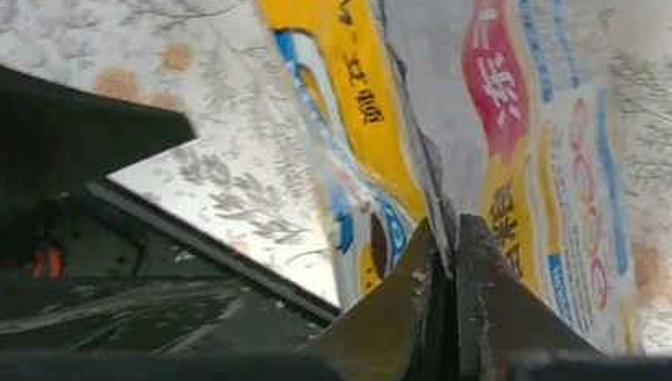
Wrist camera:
Of the point at x=139, y=121 and the point at x=664, y=43, is the latter farther from the camera? True or false? -> true
which is nearer, the point at x=254, y=319 or the point at x=651, y=257 -> the point at x=651, y=257
Say which is more distant from the camera: the point at x=112, y=12 or the point at x=398, y=308. -> the point at x=112, y=12
Can you tell how far the point at x=419, y=337 is from the camera, in centimetres? -> 8.5 cm
How much is the distance from the point at x=651, y=257 to the point at x=112, y=12, in centimetres? -> 38.6 cm
How far apart are the point at x=398, y=308 and the point at x=139, y=121 in real space, point to point, in centimetres? -> 23.4 cm
